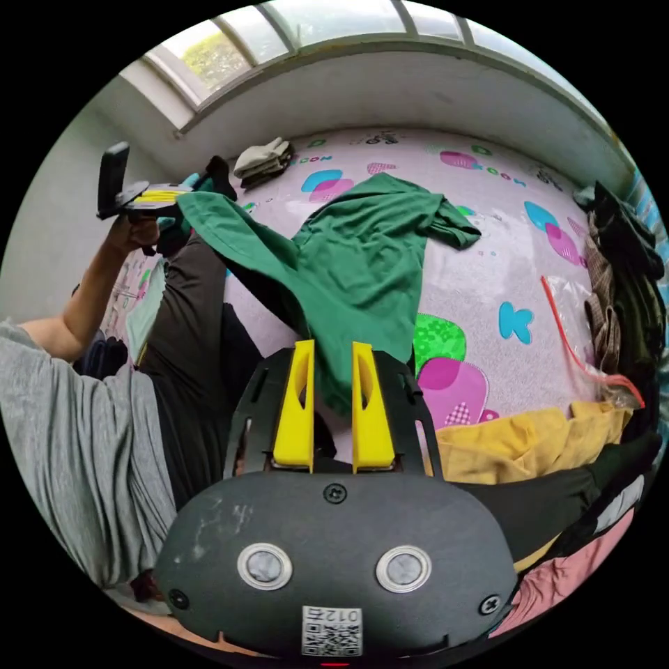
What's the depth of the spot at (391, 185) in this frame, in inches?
About 18.9 in.
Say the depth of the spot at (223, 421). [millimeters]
Approximately 378 mm.
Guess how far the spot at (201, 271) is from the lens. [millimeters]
It's 490 mm away.
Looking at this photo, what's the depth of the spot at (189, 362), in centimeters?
About 40.6 cm.
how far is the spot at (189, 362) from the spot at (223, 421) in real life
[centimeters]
That's roughly 16.9 cm.
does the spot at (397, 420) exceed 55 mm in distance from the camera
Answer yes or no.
yes
